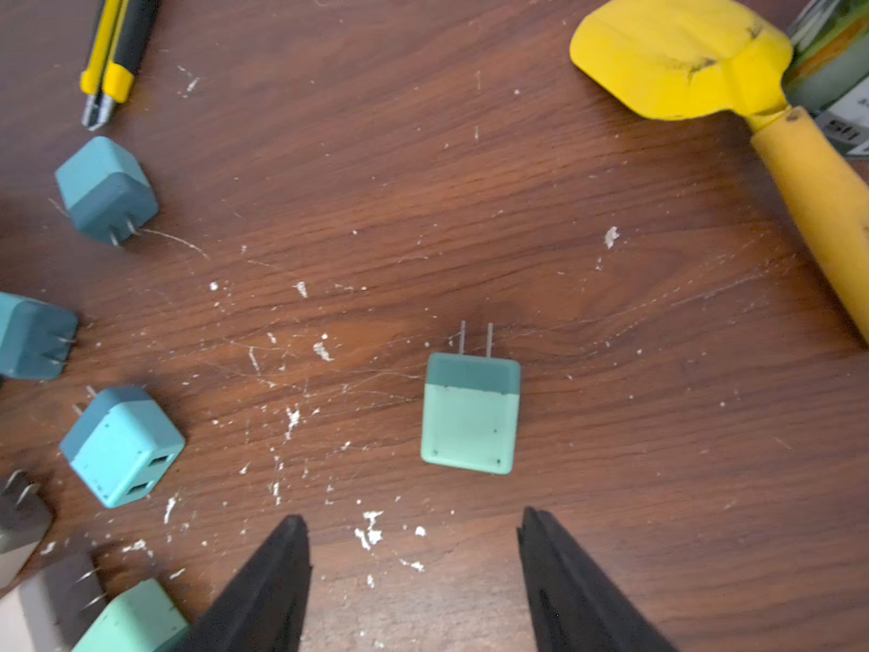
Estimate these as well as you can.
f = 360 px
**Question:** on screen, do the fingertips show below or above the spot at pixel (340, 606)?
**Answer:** above

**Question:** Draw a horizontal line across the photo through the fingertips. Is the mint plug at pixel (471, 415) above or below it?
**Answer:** above

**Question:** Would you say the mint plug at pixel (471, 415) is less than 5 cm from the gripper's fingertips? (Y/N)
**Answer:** N

